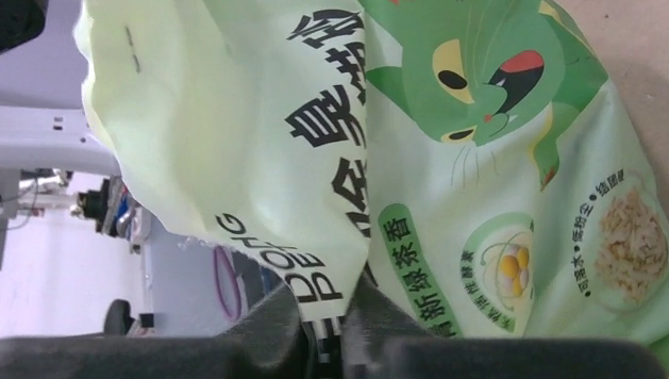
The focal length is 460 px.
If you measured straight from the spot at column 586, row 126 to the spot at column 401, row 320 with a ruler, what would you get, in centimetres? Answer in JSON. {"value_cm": 12.0}
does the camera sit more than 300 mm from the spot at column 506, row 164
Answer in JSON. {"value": false}
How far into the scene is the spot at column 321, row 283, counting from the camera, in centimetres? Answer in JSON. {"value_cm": 10.0}
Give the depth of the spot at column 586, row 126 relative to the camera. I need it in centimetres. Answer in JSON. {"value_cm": 16.4}
